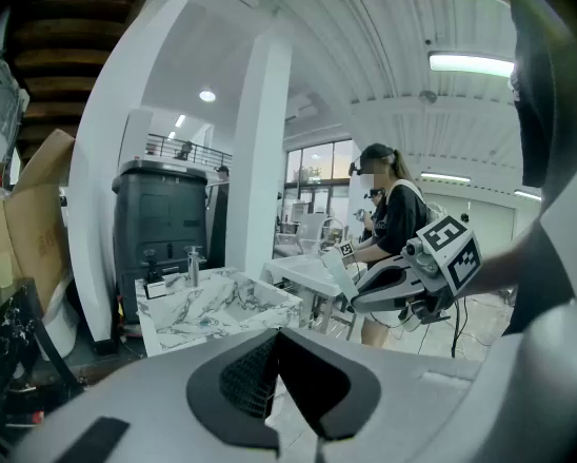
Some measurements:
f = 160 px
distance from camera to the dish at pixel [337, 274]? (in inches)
8.8 inches

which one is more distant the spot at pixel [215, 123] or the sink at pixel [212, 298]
the spot at pixel [215, 123]

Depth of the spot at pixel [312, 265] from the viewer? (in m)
1.106 metres

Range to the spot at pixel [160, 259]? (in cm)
73.6 centimetres

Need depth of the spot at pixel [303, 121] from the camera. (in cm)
463.0 centimetres

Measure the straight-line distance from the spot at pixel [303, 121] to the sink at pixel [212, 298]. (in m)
5.608 metres

